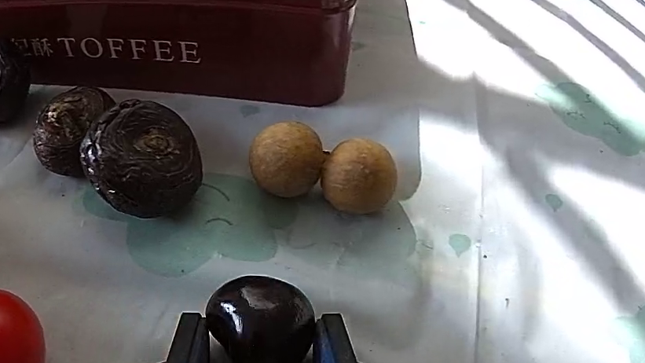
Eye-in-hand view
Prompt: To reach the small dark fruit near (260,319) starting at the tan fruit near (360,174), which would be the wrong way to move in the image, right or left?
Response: right

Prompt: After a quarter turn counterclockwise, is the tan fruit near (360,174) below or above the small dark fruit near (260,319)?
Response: above

